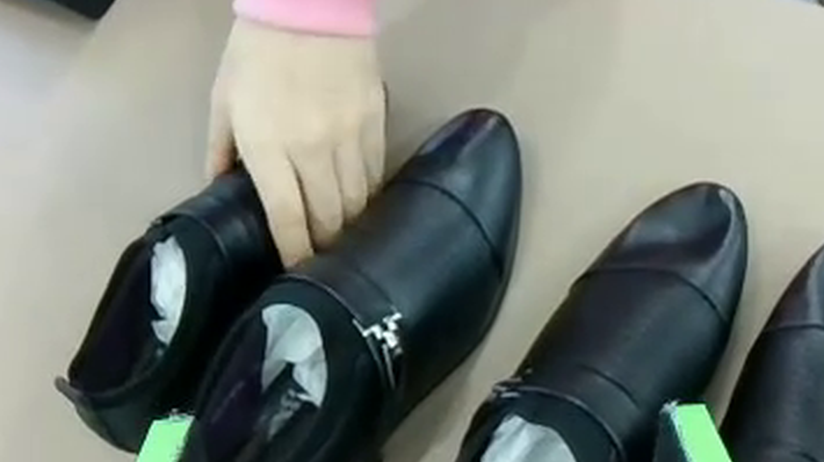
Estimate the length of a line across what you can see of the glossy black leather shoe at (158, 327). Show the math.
Actual span ≈ 16.4 cm
Opposite edges: (95, 430), (250, 182)
Apparent span = sqrt((250 - 95)^2 + (430 - 182)^2) = 292 px
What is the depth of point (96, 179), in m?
0.61
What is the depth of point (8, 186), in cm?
64.0
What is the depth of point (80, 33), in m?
0.70
